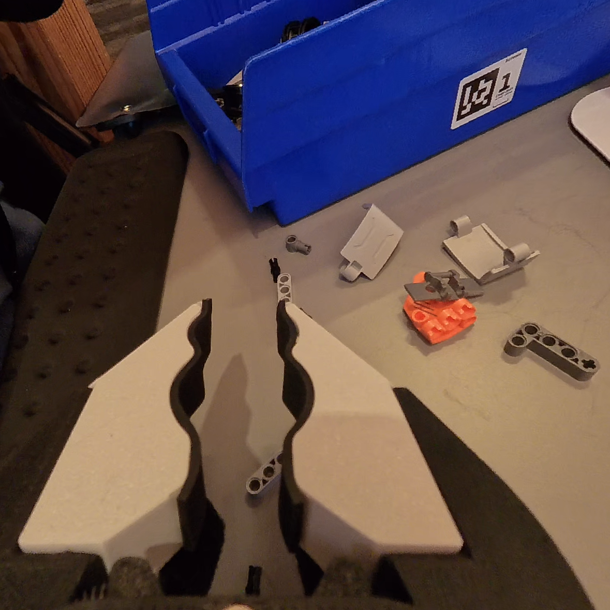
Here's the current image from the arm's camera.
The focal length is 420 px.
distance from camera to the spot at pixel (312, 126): 8.8 inches
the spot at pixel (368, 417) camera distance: 3.4 inches
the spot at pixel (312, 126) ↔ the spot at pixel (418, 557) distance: 8.1 inches
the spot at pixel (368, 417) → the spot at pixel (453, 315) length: 4.9 inches
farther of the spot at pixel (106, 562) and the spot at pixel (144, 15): the spot at pixel (144, 15)
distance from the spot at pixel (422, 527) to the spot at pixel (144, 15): 139.7 inches
